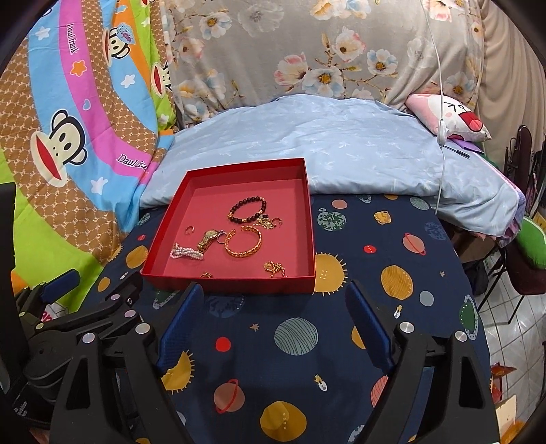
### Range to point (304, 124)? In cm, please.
71.7 centimeters

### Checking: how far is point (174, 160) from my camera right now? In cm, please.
59.5 centimeters

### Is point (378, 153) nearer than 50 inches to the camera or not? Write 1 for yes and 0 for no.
1

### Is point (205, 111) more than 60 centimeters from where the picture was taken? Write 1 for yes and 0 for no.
1

